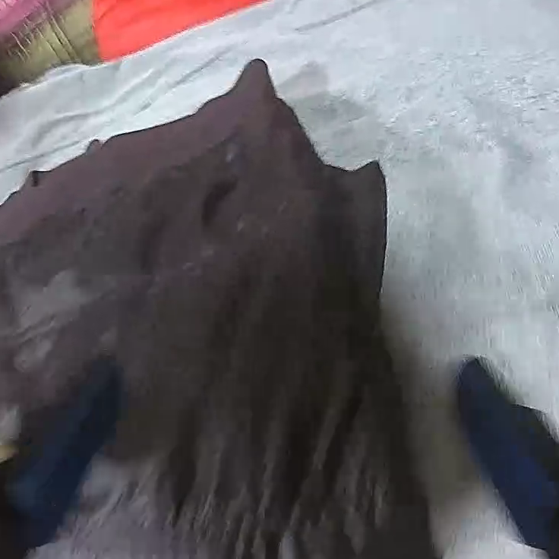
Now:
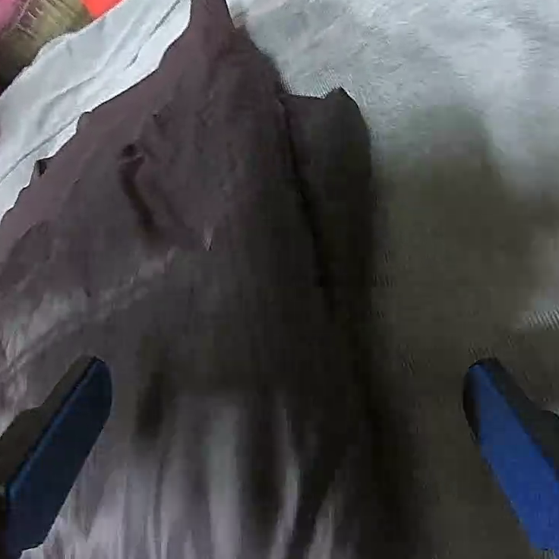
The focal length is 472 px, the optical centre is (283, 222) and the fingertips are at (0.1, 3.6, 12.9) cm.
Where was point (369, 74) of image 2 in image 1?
[386, 162]
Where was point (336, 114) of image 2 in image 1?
[369, 184]
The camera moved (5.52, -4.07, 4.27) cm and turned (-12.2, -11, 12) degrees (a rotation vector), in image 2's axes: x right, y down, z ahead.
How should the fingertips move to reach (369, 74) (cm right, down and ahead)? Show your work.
Same point in image 1: (386, 162)
Lens distortion: small
With the camera's turn undone = (386, 162) rotated by (12.2, 11, -12) degrees = (467, 15)
Parallax in x = 467 - 369 = 98 px
Pixels from centre = 467 - 283 = 184 px
Depth = (focal length * move right - pixels from centre * move ahead) / parallax = (472 * 5.52 - 184 * 4.27) / 98 = (2605.44 - 785.68) / 98 = 1819.76 / 98 = 18.6 cm
Right of the camera: about 3.5 cm
Down from the camera: about -6.2 cm
Offset = (right, down, depth) - fingertips = (3.5, -6.2, 18.6) - (0.1, 3.6, 12.9) = (3.4, -9.8, 5.7) cm
Is that point where the fingertips would close? no
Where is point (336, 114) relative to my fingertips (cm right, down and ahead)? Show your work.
Same point in image 1: (369, 184)
Lens distortion: small
With the camera's turn undone = (369, 184) rotated by (12.2, 11, -12) degrees = (451, 45)
Parallax in x = 451 - 336 = 115 px
Pixels from centre = 451 - 283 = 168 px
Depth = (focal length * move right - pixels from centre * move ahead) / parallax = (472 * 5.52 - 168 * 4.27) / 115 = (2605.44 - 717.36) / 115 = 1888.08 / 115 = 16.4 cm
Right of the camera: about 1.9 cm
Down from the camera: about -3.9 cm
Offset = (right, down, depth) - fingertips = (1.9, -3.9, 16.4) - (0.1, 3.6, 12.9) = (1.8, -7.5, 3.5) cm
Is that point where the fingertips would close? no
